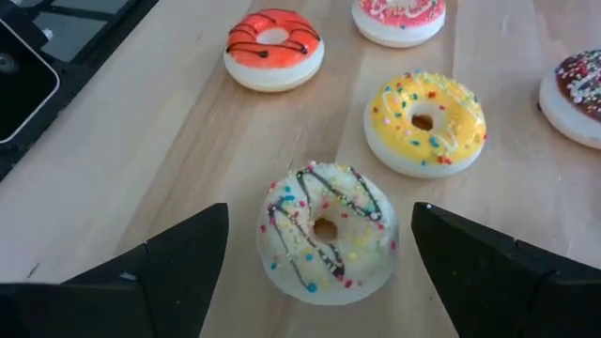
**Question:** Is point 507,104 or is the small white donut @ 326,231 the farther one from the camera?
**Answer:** Point 507,104.

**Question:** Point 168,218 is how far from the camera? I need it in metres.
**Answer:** About 0.122 metres.

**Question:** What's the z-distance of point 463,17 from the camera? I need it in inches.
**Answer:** About 7.0 inches.

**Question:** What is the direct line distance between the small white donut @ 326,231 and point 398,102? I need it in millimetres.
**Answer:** About 60 millimetres.

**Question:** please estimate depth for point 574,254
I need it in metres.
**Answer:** About 0.109 metres.

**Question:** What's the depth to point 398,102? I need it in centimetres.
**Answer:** About 12.4 centimetres.

